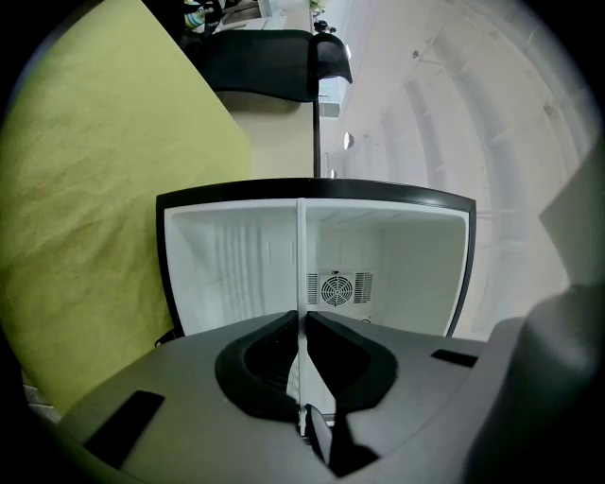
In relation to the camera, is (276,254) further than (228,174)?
No

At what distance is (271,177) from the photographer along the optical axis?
0.52m

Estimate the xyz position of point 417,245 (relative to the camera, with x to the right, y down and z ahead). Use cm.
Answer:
(21.9, 0.9, 23.4)

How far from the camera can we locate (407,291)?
10.08 inches

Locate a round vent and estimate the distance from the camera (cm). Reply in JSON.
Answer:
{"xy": [338, 288], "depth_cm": 34.7}

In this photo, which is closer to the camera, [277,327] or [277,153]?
[277,327]

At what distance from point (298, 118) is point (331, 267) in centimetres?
60.4

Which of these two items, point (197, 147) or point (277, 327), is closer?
point (277, 327)

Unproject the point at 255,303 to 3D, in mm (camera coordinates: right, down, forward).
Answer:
(-93, 124, 257)

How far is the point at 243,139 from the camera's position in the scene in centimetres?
43.6

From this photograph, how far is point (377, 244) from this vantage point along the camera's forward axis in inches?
13.45

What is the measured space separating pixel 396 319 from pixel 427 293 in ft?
0.40

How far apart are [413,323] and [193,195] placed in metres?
0.43

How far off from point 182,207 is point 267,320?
0.550 feet

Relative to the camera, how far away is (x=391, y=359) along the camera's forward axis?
43 millimetres

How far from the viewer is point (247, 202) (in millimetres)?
135

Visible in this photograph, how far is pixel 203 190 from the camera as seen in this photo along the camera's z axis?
136 mm

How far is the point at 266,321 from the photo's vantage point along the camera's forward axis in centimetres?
8.2
